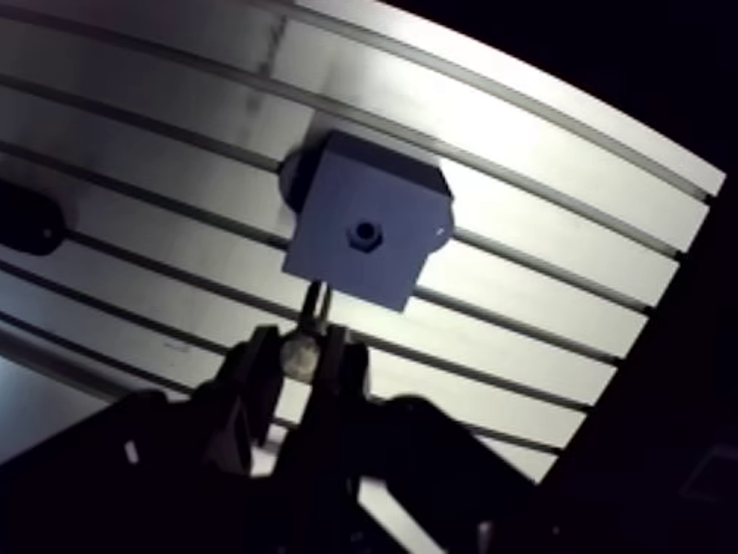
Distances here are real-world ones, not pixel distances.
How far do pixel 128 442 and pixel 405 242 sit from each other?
0.21 meters

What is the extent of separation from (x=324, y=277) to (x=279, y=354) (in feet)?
0.48

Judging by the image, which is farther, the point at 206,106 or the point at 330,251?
the point at 206,106

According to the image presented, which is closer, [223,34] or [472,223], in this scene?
[223,34]

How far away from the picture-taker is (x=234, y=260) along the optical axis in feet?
1.29

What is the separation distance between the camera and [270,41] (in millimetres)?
330

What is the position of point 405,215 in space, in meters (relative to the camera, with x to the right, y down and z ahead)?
(0.020, -0.033, 0.303)

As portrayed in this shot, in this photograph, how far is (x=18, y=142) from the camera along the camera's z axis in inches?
13.97

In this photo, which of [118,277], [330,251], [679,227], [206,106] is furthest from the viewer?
[118,277]

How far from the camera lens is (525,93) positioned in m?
0.34

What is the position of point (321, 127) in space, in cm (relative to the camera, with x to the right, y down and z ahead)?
(-3.1, -9.5, 35.2)

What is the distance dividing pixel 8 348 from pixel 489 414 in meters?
0.42

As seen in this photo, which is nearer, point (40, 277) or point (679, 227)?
point (679, 227)

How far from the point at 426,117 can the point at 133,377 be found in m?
0.31

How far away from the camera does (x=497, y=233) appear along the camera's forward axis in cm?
37.9

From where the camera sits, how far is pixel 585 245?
0.38 meters

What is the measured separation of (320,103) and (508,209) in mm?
144

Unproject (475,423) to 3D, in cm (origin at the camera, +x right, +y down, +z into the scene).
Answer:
(8.6, 12.0, 44.8)

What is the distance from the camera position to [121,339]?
421 millimetres

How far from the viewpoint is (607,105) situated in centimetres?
34.0

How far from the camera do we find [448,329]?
0.41 meters

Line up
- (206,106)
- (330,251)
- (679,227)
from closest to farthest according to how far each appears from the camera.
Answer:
1. (330,251)
2. (206,106)
3. (679,227)

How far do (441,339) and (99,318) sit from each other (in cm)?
27.0
